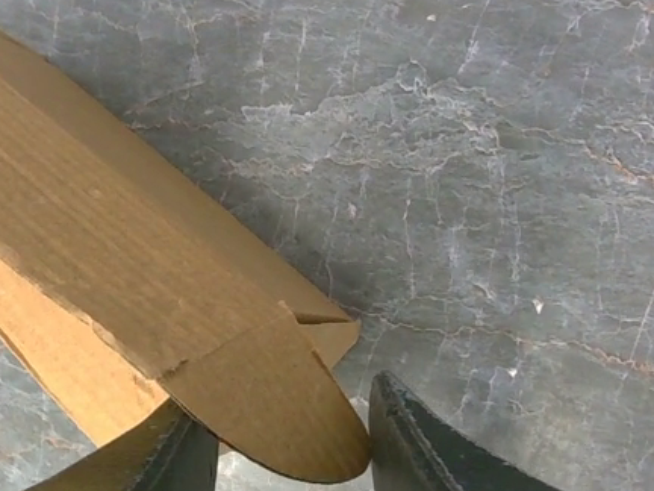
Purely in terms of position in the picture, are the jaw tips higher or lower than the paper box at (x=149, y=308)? Lower
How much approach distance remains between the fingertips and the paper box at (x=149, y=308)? 0.006 metres
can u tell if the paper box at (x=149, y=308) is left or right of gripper Left
